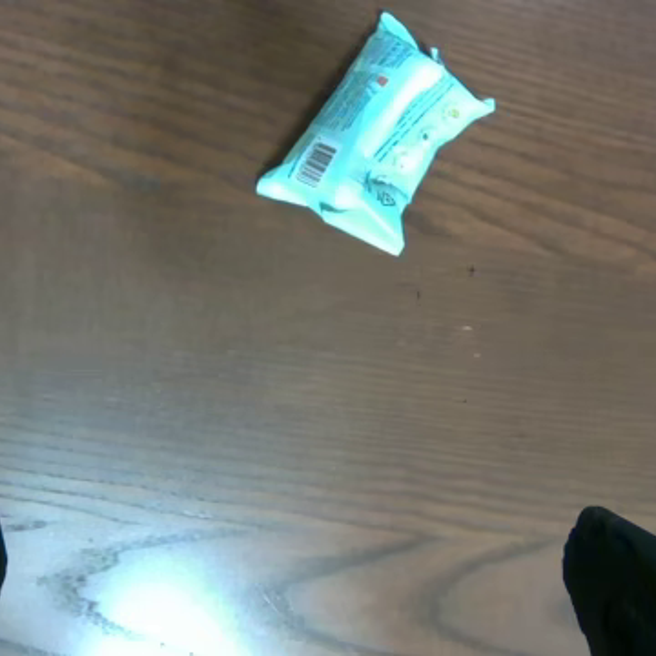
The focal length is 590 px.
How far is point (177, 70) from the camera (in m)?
0.33
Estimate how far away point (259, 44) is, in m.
0.34
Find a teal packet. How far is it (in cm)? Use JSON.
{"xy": [399, 108], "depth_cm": 31.8}
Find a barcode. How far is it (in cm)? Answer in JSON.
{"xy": [316, 164], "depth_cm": 30.9}
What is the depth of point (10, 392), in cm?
30.7
